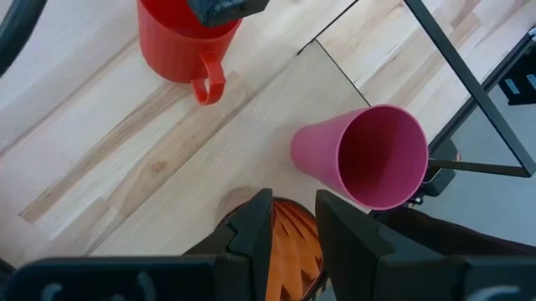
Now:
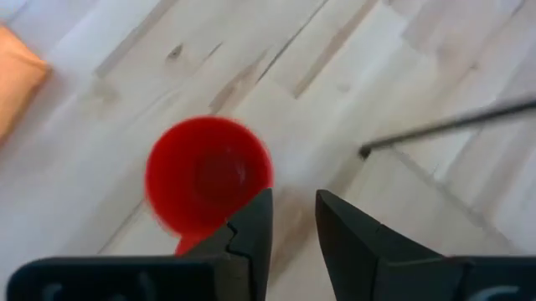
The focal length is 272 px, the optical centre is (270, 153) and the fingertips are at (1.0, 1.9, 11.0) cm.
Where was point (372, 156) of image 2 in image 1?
[302, 52]
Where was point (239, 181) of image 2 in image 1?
[197, 43]
